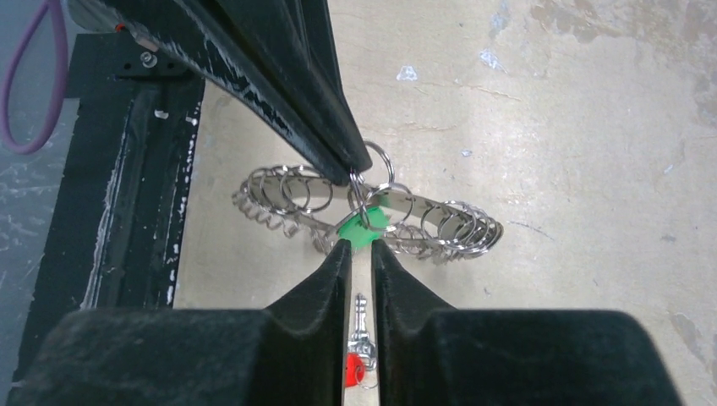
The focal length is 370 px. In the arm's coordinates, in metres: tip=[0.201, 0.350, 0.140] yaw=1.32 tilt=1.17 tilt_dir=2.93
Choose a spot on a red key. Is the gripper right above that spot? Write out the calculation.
Red key: at (357, 378)
Going straight down, the gripper lands at: (378, 276)
Offset right in the picture ≈ -0.016 m
Offset up in the picture ≈ -0.070 m
Picture right, in the arm's axes = (cos(yaw), sin(yaw)) = (cos(1.32), sin(1.32)) = (0.248, 0.969)
Picture up, in the arm's axes = (-sin(yaw), cos(yaw)) = (-0.969, 0.248)
Move = offset right × picture right + offset up × picture up = -0.016 × (0.248, 0.969) + (-0.070) × (-0.969, 0.248) = (0.064, -0.033) m
New position = tip + move = (0.201, 0.350) + (0.064, -0.033) = (0.265, 0.317) m
Distance to move = √(0.064² + (-0.033)²) = 0.072 m
Lined up (within 0.02 m)? 0.072 ≥ 0.02, so no
